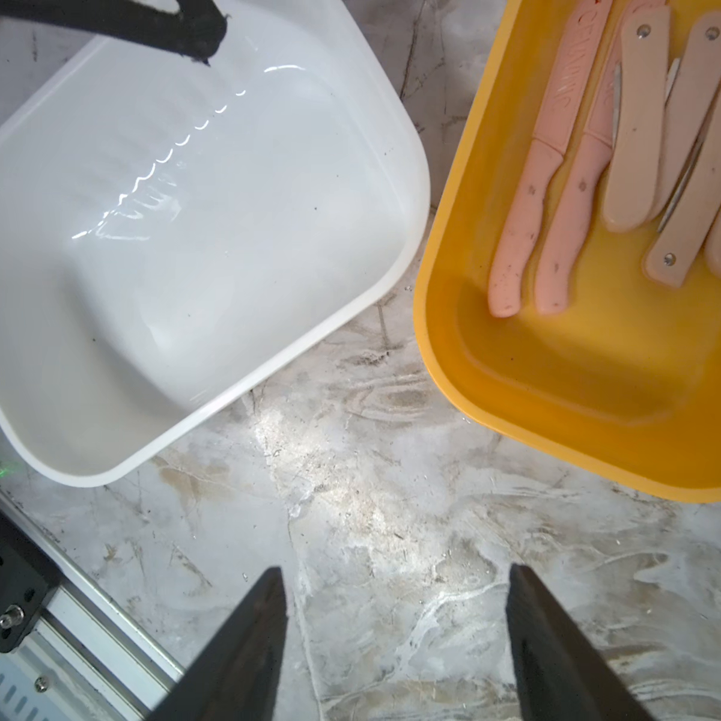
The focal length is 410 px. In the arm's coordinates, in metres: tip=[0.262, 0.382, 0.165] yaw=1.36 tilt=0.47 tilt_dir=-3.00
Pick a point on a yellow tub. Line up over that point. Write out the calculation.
Yellow tub: at (681, 389)
Where the gripper would land: (445, 444)
Gap right in the picture ≈ 0.125 m
Gap up in the picture ≈ 0.033 m
Picture right, in the arm's axes = (cos(yaw), sin(yaw)) = (cos(1.36), sin(1.36)) = (0.209, 0.978)
Picture up, in the arm's axes = (-sin(yaw), cos(yaw)) = (-0.978, 0.209)
Move = gap right · picture right + gap up · picture up = 0.125 · (0.209, 0.978) + 0.033 · (-0.978, 0.209) = (-0.006, 0.129) m
Target = tip + move = (0.262, 0.382) + (-0.006, 0.129) = (0.256, 0.511) m
Length of the move = √((-0.006)² + 0.129²) = 0.129 m
Lined up to begin with (within 0.02 m)? 0.129 ≥ 0.02, so no
